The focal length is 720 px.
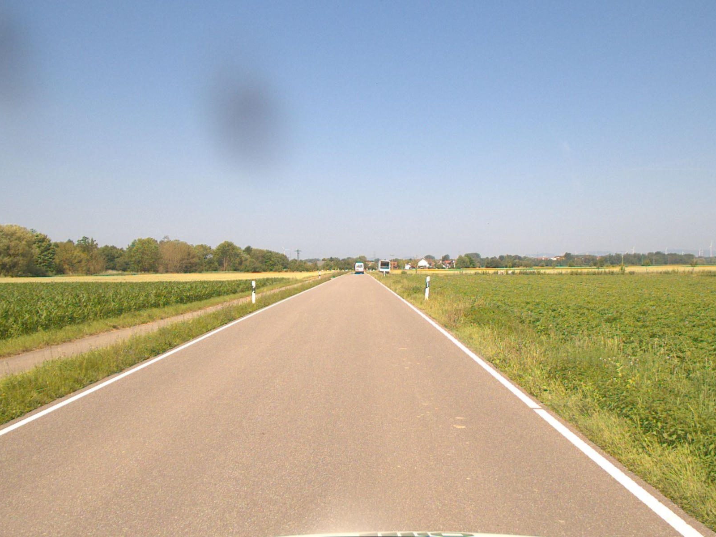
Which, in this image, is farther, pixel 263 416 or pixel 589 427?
pixel 263 416

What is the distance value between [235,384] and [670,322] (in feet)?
39.8

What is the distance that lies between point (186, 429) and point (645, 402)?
4329 millimetres

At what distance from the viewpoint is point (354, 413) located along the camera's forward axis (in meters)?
7.50

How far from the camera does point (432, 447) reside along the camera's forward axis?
6077mm

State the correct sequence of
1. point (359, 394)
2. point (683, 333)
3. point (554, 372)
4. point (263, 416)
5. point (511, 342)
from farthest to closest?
point (683, 333)
point (511, 342)
point (554, 372)
point (359, 394)
point (263, 416)

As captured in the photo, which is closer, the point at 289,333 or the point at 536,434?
the point at 536,434

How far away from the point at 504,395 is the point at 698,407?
2.58 m

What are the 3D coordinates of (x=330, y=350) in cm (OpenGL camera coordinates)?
(-49, -138, -1284)

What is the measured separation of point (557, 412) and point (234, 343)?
8548 mm

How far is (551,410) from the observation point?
7.74 m

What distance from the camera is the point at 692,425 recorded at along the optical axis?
5745 millimetres

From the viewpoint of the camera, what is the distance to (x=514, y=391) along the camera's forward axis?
8751mm

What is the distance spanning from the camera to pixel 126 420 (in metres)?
7.62

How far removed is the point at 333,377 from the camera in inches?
384

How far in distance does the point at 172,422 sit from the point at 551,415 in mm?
3972

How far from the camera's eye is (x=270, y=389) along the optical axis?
895 centimetres

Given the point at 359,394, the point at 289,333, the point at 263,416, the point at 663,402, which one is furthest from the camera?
the point at 289,333

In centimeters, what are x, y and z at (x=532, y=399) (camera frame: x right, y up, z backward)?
(202, -144, -829)

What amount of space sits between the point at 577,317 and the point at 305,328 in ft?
25.1

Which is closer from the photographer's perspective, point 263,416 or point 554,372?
point 263,416

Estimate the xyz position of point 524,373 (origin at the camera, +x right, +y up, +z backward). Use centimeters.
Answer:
(228, -137, -985)

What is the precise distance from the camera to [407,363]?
11.3 metres
